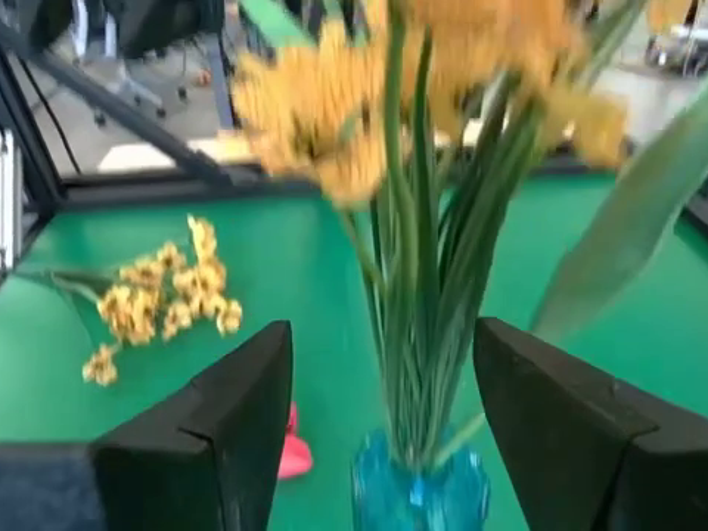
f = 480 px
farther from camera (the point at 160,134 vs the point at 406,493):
the point at 160,134
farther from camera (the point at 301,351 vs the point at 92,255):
the point at 92,255
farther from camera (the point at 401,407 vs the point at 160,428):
the point at 401,407
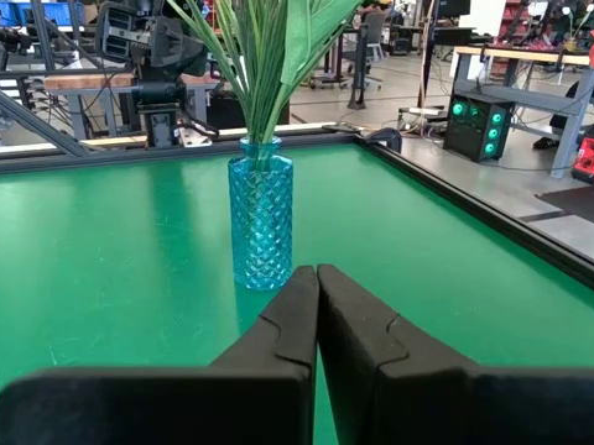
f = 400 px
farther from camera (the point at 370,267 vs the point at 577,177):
the point at 577,177
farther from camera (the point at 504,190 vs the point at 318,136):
the point at 504,190
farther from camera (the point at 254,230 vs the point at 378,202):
the point at 378,202
